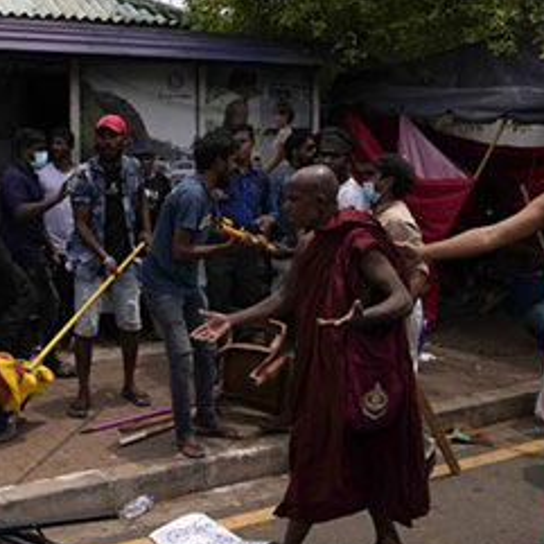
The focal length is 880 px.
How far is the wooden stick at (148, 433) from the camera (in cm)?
539.8
